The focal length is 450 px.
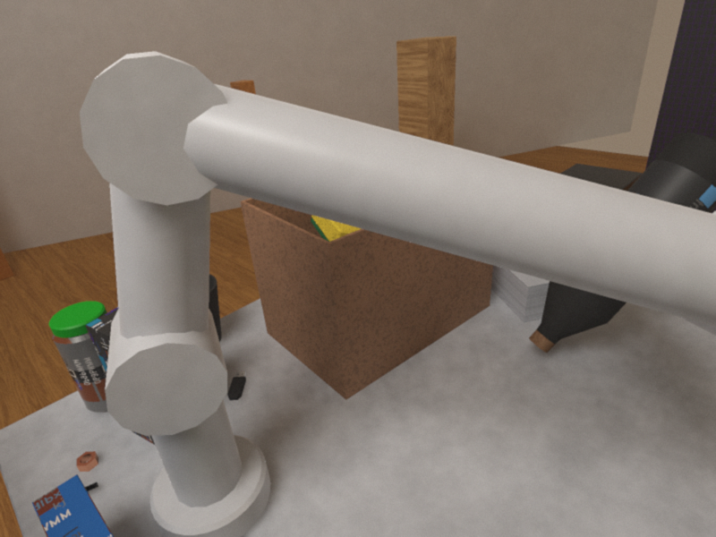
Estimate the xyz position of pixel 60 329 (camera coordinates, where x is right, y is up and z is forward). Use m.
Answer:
(-0.343, -0.071, 0.525)

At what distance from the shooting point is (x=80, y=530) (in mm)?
362

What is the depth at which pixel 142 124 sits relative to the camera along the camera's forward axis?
0.262 m

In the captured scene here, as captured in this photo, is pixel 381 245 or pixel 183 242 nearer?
pixel 183 242

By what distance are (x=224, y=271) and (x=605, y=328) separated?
2.453 meters

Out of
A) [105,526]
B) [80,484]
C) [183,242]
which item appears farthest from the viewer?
[80,484]

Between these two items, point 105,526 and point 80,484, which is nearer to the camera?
point 105,526

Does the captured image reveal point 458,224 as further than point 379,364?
No

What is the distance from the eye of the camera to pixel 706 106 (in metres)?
1.603

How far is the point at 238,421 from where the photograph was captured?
22.09 inches

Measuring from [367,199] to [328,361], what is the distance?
0.350 meters

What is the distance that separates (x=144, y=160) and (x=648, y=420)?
57.1cm

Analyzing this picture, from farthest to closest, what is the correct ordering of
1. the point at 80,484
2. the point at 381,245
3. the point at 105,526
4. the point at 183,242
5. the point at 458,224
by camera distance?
the point at 381,245, the point at 80,484, the point at 105,526, the point at 183,242, the point at 458,224

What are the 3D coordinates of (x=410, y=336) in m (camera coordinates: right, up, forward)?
(0.072, -0.093, 0.624)

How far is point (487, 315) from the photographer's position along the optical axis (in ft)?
2.354

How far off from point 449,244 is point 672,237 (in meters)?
0.122

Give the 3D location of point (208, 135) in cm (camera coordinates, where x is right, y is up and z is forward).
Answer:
(-8.9, 7.9, 27.1)

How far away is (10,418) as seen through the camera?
1828 millimetres

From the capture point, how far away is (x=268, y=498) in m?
0.459

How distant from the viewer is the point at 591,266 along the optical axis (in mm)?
262

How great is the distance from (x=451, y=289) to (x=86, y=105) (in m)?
0.507

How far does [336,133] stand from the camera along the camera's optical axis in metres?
0.270

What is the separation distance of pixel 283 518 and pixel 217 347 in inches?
7.89
